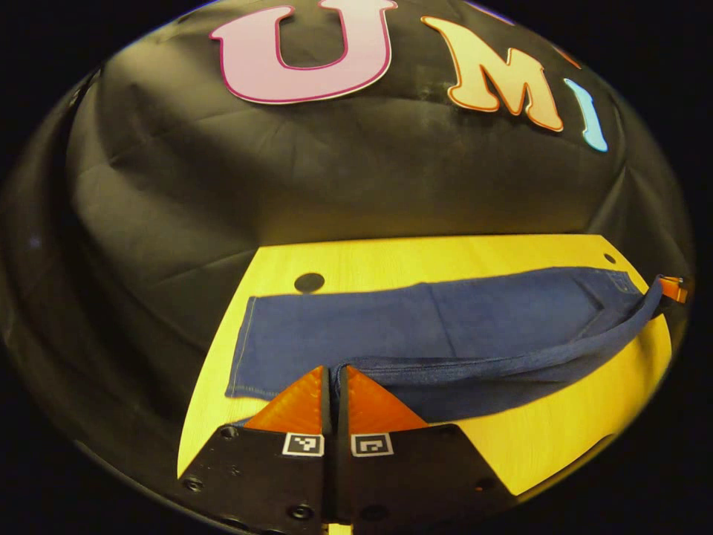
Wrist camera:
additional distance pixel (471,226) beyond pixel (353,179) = 8.9 centimeters.
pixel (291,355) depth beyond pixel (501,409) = 9.6 centimeters.
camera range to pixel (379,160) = 34.9 centimeters.
